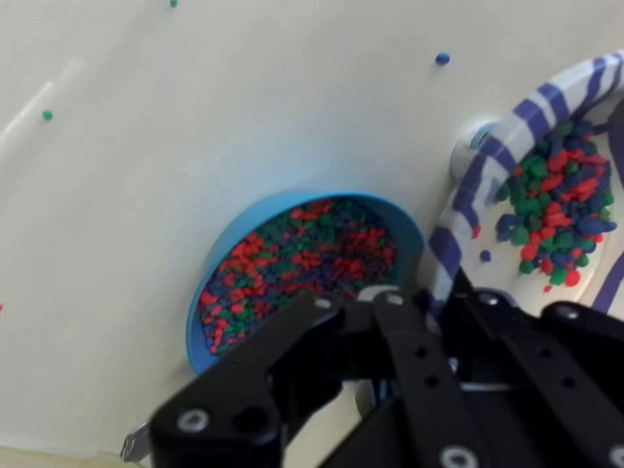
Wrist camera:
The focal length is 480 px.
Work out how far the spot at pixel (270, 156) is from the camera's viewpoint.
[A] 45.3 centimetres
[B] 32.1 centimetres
B
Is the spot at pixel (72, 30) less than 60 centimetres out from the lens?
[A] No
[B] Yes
B
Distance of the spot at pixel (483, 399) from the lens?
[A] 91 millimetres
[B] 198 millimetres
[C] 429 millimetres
A
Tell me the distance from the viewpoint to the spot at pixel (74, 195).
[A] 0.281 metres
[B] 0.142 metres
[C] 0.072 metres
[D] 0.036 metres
A
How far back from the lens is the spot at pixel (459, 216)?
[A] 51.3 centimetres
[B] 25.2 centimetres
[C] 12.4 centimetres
C
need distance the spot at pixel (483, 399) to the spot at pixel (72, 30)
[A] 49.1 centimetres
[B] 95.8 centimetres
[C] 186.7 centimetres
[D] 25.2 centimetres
D
